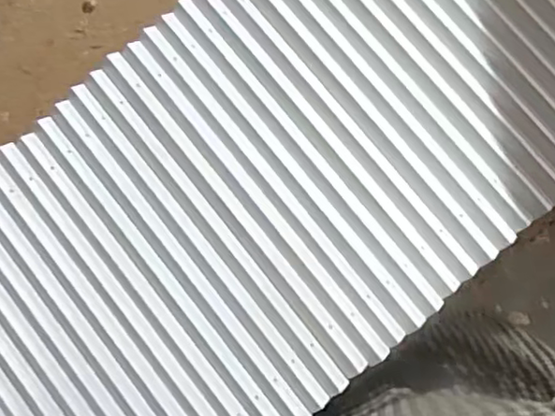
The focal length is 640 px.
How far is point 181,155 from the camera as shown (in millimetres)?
465

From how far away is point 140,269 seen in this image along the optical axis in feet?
1.51

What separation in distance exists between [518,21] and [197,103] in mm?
240

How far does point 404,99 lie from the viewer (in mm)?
458

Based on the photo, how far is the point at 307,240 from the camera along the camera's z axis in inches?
18.15

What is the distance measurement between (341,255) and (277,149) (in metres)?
0.09

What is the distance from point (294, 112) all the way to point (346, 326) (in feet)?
0.52

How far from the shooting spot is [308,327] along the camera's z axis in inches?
17.99

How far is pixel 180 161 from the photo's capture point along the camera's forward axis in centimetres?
46.4

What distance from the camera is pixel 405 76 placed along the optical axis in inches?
18.04

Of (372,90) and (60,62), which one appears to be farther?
(60,62)

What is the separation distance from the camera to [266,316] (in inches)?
18.11

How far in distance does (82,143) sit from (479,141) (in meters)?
0.29

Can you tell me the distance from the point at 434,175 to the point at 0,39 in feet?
1.28

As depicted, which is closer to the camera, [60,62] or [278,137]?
[278,137]

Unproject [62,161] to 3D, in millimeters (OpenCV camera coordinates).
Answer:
(-158, -35, 464)

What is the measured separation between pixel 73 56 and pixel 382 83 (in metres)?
0.28

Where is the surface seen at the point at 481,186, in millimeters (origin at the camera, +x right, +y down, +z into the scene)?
(145, -16, 454)

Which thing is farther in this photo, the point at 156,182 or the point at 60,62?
the point at 60,62

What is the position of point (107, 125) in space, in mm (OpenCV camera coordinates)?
(-126, -62, 464)

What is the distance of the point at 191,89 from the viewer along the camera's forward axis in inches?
18.35
